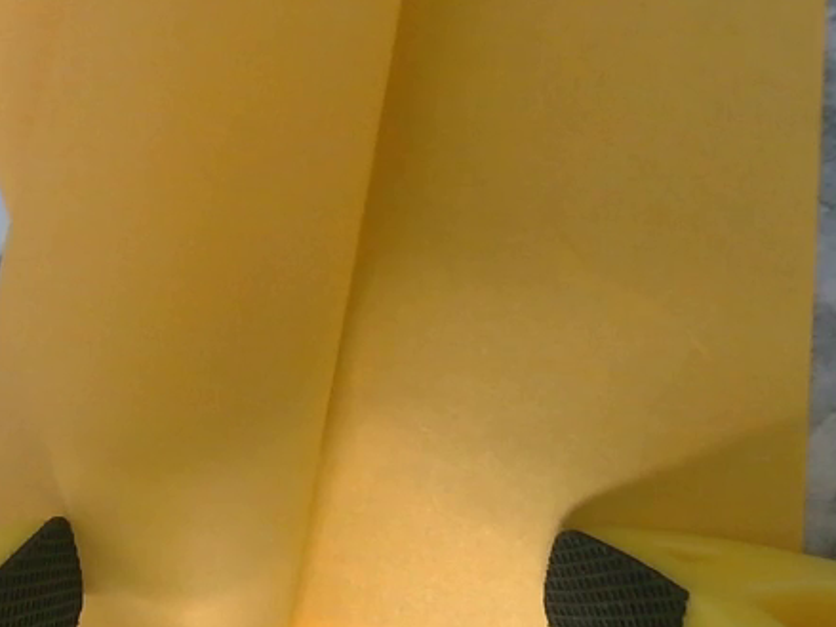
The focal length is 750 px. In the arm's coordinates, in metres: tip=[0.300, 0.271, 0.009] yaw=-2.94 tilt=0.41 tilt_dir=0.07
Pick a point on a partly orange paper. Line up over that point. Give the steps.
Partly orange paper: at (577, 323)
Where the gripper would land: (353, 505)
Offset right in the picture ≈ 0.026 m
Offset up in the picture ≈ 0.032 m
Picture right, in the arm's axes = (cos(yaw), sin(yaw)) = (cos(-2.94), sin(-2.94)) = (-0.980, -0.200)
Picture up, in the arm's axes = (-sin(yaw), cos(yaw)) = (0.200, -0.980)
Move = offset right · picture right + offset up · picture up = 0.026 · (-0.980, -0.200) + 0.032 · (0.200, -0.980) = (-0.019, -0.037) m
New position = tip + move = (0.300, 0.271) + (-0.019, -0.037) = (0.281, 0.234) m
Length of the move = √((-0.019)² + (-0.037)²) = 0.042 m
Lined up before moving (within 0.02 m)? 0.042 ≥ 0.02, so no
